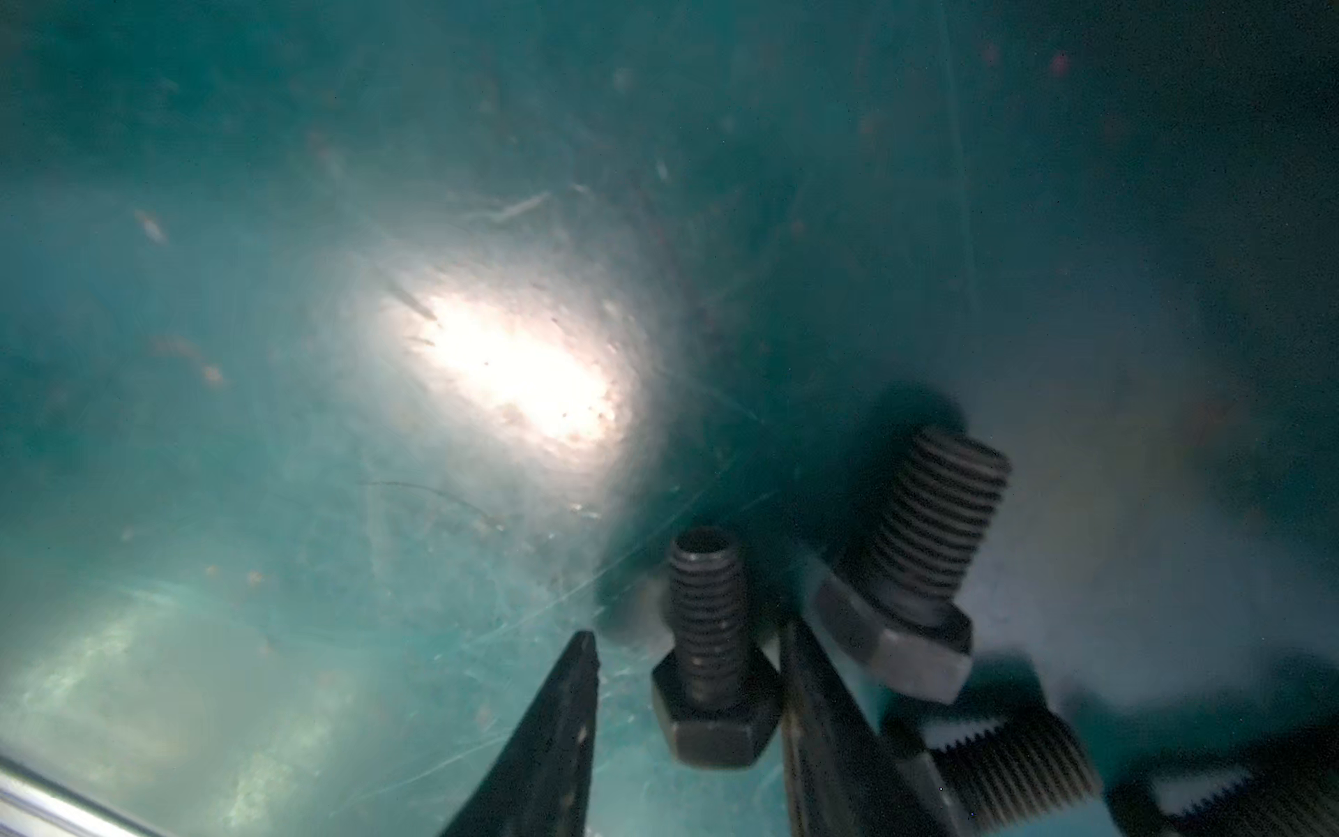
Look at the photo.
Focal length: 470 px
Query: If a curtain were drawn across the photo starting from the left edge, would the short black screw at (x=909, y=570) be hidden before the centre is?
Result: no
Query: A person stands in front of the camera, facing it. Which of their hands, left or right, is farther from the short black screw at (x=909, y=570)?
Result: right
